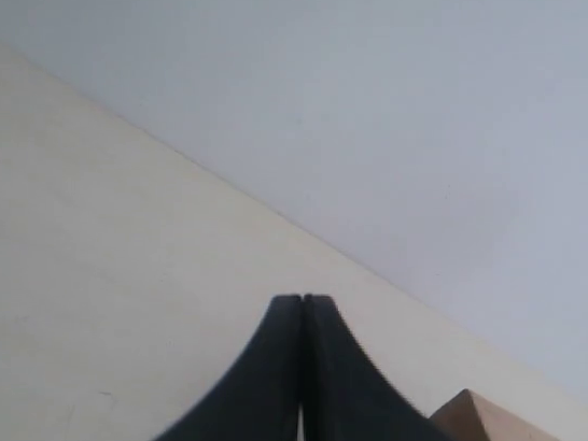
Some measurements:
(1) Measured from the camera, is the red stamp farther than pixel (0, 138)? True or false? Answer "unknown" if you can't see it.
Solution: unknown
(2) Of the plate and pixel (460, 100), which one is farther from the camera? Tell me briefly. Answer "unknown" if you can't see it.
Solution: unknown
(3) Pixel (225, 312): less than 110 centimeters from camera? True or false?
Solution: True.
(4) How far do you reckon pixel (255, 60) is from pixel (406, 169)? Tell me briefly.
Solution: From pixel (255, 60) to pixel (406, 169) it is 25.3 centimeters.
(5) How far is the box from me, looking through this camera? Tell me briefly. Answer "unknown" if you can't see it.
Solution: In this image, the depth of the box is roughly 41.3 centimeters.
